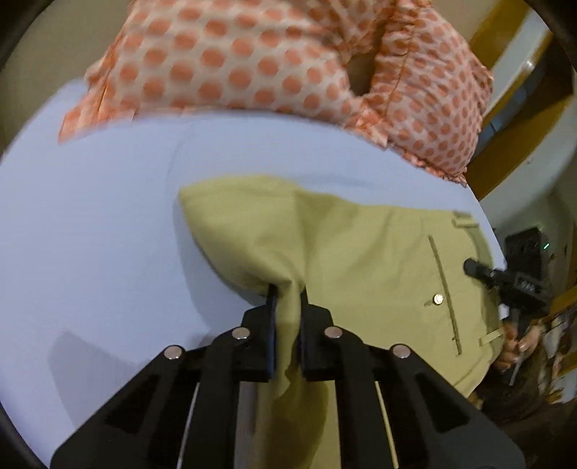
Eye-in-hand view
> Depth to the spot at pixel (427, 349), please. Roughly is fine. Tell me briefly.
It's roughly 0.14 m from the lens.
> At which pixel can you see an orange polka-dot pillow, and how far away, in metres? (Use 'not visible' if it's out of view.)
(274, 61), 0.22 m
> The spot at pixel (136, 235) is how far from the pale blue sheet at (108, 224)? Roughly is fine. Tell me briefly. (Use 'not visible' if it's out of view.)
Estimated: 0.03 m.
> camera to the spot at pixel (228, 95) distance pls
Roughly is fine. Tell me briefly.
Maybe 0.23 m.
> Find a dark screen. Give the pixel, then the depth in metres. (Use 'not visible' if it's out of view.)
not visible
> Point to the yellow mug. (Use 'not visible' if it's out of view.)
not visible
